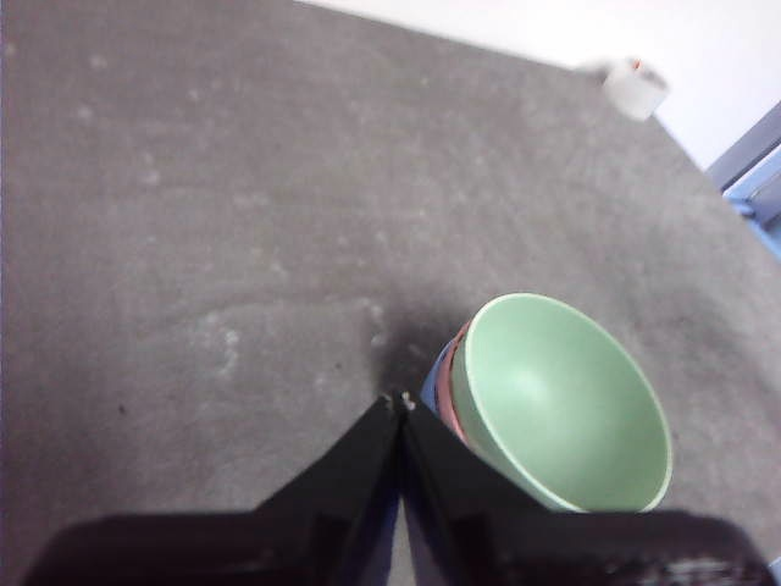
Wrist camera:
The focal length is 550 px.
Pointing the fingers straight at the green bowl @ (560, 410) calls for a shift of 0.12 m to the right and 0.16 m down.
